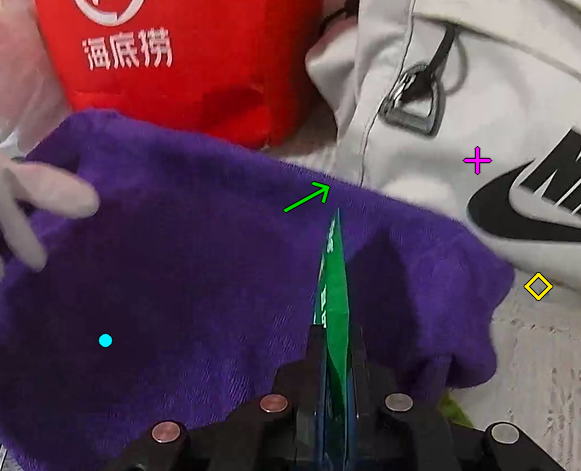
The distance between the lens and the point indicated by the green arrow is nineteen centimetres.
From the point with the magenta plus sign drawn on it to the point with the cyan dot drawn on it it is twenty-two centimetres.
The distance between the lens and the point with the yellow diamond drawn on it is eighteen centimetres.
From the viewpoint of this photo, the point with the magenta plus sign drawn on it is fifteen centimetres away.
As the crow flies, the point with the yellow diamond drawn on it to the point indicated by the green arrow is fifteen centimetres.
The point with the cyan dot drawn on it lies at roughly seventeen centimetres from the camera.
